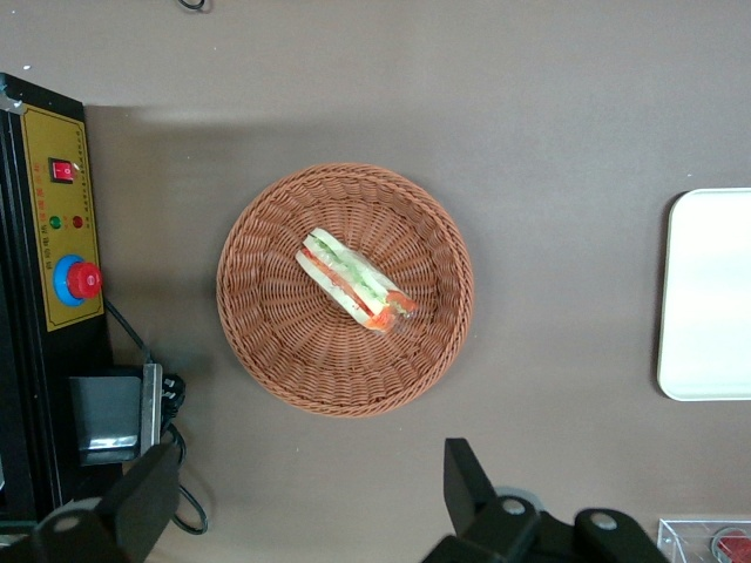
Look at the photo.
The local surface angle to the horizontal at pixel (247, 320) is 57 degrees.
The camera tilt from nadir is 8 degrees.
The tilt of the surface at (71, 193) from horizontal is 87 degrees.
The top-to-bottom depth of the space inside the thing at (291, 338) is 4.4 cm.
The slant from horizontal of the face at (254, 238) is 56 degrees.
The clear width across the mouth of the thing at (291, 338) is 27.3 cm.
